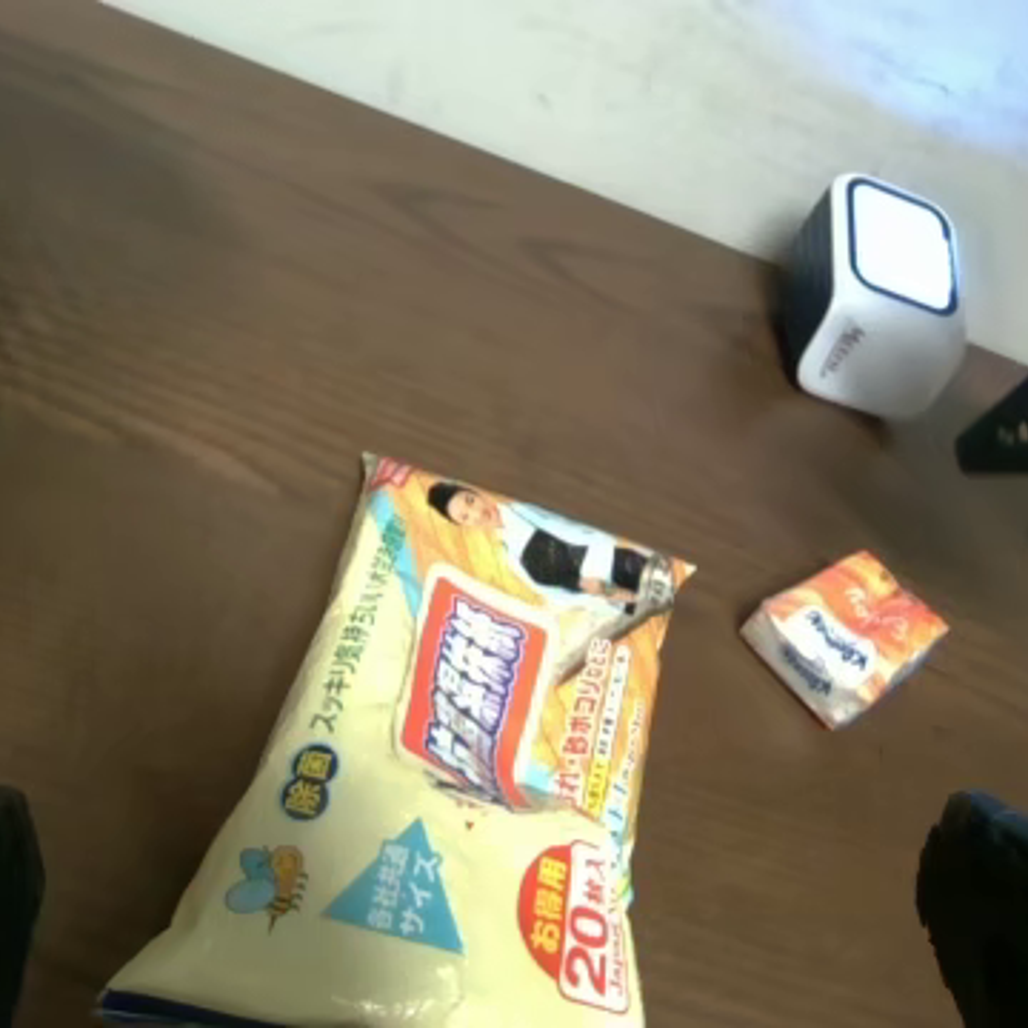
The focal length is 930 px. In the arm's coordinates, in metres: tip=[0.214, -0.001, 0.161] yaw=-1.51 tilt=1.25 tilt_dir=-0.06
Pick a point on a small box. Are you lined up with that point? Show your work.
Small box: pixel (846, 629)
Spot straight below the gripper: below the picture
Error right in the picture ~ 0.206 m
Error up in the picture ~ 0.181 m
Picture right, in the arm's axes = (cos(yaw), sin(yaw)) = (cos(-1.51), sin(-1.51)) = (0.061, -0.998)
Picture up, in the arm's axes = (-sin(yaw), cos(yaw)) = (0.998, 0.061)
Move = error right * picture right + error up * picture up = 0.206 * (0.061, -0.998) + 0.181 * (0.998, 0.061) = (0.193, -0.195) m
New position = tip + move = (0.214, -0.001) + (0.193, -0.195) = (0.407, -0.196) m
Length of the move = sqrt(0.193**2 + (-0.195)**2) = 0.274 m
Lined up (within 0.02 m)? 0.274 >= 0.02, so no
